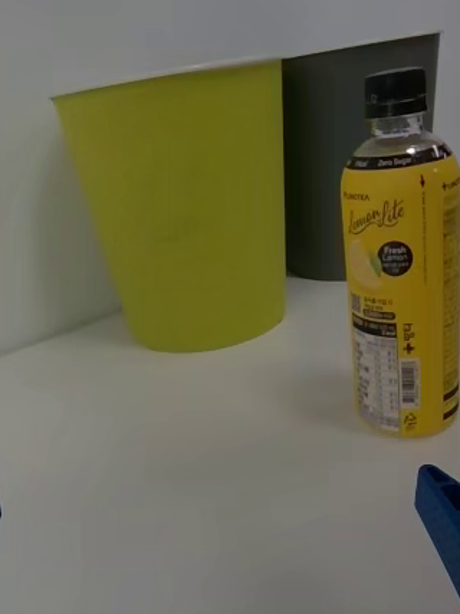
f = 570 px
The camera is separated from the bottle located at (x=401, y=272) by 12.0 in.
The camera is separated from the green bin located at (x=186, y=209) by 17.7 in.
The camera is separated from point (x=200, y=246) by 18.3 in.
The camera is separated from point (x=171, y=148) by 16.8 in.
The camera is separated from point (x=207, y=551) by 11.0 in.
